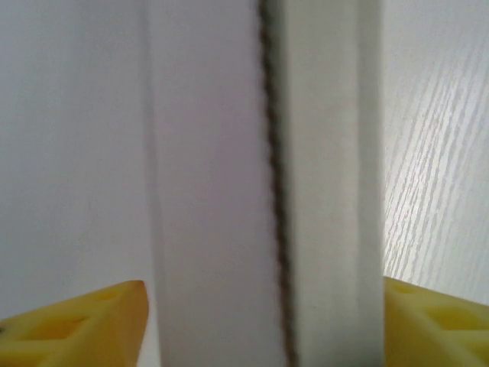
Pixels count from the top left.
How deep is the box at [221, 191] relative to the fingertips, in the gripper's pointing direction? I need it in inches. That'd be 2.5 in.
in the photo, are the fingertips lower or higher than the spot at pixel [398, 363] The fingertips are higher in the photo.
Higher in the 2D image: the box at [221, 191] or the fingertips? In the 2D image, the box at [221, 191] appears higher than the fingertips.
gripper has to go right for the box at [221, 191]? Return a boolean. false
